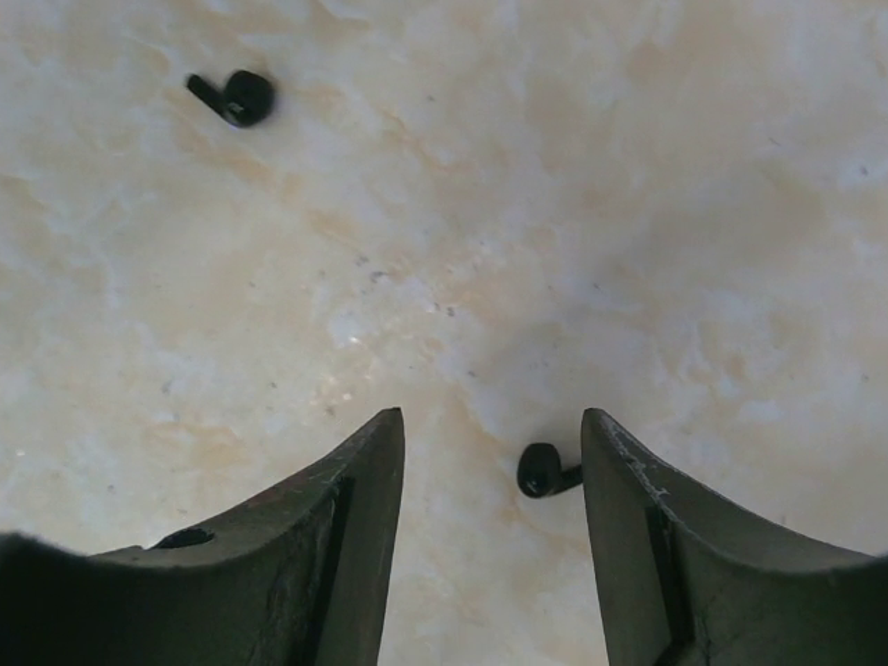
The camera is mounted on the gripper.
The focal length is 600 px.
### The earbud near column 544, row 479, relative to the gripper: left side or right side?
Hmm, right.

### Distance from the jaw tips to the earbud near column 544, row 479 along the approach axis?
The earbud near column 544, row 479 is 1.3 cm ahead.

